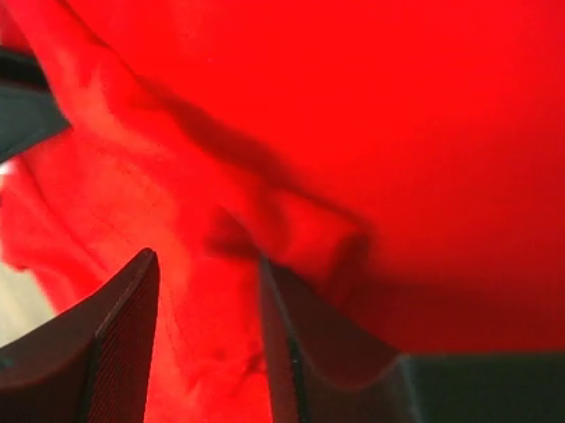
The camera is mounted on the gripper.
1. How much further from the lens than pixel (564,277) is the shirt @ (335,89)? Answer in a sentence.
The shirt @ (335,89) is farther from the camera than pixel (564,277) by 20 mm.
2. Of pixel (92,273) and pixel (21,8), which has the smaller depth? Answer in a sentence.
Of pixel (92,273) and pixel (21,8), the camera is closer to pixel (21,8).
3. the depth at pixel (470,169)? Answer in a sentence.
Looking through the camera, pixel (470,169) is about 101 mm away.
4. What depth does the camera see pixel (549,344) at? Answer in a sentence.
Pixel (549,344) has a depth from the camera of 102 mm.
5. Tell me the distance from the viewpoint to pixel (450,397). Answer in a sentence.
Pixel (450,397) is at a depth of 34 mm.
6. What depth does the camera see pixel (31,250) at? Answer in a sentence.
The z-distance from the camera to pixel (31,250) is 267 mm.
